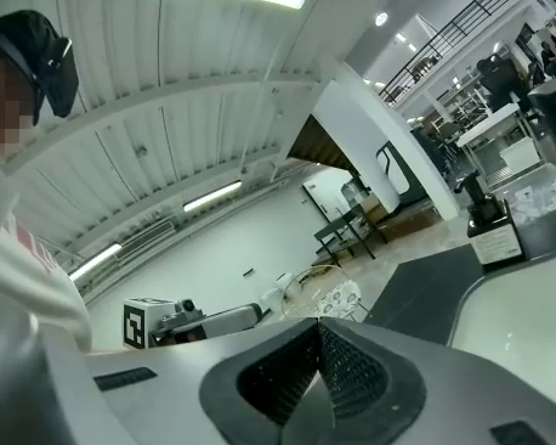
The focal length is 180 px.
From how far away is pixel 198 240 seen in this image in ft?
13.22

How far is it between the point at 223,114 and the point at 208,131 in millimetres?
325

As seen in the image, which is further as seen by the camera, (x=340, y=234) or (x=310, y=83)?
(x=340, y=234)

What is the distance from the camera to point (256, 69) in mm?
1904

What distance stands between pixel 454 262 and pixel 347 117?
3079 mm

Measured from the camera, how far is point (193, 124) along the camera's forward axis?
86.31 inches

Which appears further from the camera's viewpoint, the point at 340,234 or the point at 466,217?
the point at 340,234

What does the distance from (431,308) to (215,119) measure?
2844mm

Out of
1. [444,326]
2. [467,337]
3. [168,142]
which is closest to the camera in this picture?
[467,337]

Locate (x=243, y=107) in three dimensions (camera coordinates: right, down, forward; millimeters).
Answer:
(-543, -1615, 2415)

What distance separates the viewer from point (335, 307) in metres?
1.08

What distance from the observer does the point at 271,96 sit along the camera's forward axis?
97.01 inches

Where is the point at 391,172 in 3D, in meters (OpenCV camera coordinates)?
(1.776, -0.829, 2.499)

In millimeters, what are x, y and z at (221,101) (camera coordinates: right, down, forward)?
(-763, -1503, 2106)

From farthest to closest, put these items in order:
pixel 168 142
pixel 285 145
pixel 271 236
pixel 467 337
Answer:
1. pixel 271 236
2. pixel 285 145
3. pixel 168 142
4. pixel 467 337

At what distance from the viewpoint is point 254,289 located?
3.98 metres

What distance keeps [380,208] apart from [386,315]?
287.4cm

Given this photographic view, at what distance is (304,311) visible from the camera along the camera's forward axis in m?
2.68

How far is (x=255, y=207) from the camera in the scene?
15.006 ft

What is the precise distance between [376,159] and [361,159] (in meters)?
0.31

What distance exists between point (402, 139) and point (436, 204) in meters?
0.93

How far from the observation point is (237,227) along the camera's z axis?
4.33 metres

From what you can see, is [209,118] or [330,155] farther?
[330,155]
